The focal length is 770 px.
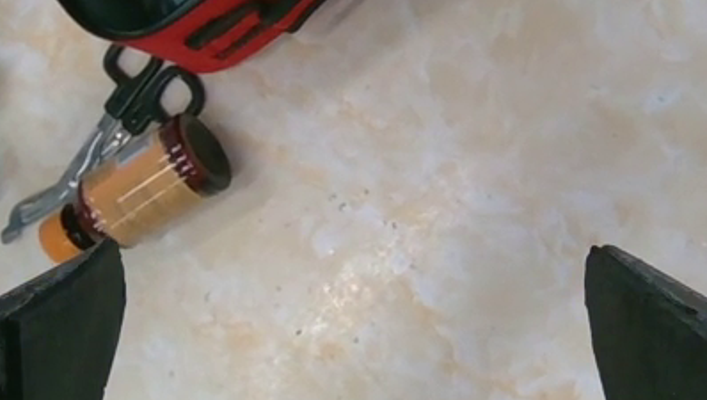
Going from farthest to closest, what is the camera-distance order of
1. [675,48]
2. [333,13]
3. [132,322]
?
[132,322]
[333,13]
[675,48]

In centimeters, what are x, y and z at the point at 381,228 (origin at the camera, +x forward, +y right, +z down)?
(38.7, 1.4, 1.4)

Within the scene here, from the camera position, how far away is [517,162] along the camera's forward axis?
36.9 cm

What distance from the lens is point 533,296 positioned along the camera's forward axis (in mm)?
368

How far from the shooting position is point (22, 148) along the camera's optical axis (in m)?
0.44

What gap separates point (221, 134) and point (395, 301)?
127mm

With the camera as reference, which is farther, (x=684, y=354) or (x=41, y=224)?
(x=41, y=224)

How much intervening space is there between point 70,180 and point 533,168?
252 mm

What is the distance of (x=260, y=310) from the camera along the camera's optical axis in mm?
405

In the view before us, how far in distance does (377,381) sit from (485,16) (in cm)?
18.8

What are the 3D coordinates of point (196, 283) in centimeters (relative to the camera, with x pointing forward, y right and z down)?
(41.4, -8.3, 4.4)

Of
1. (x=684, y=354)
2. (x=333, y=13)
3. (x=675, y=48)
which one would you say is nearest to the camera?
(x=684, y=354)

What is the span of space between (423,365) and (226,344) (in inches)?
4.13

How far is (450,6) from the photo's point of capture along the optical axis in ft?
1.23

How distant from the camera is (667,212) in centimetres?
35.1

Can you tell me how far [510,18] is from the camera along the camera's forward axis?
0.37 m

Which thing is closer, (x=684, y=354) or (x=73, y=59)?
(x=684, y=354)

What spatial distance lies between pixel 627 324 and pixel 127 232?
30.3 centimetres

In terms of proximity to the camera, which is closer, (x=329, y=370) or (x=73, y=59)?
(x=329, y=370)

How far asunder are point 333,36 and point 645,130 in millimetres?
161

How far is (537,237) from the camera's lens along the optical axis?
367 mm

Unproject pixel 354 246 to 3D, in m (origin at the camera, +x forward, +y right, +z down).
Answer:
(0.391, 0.001, 0.023)

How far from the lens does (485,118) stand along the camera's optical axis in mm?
372
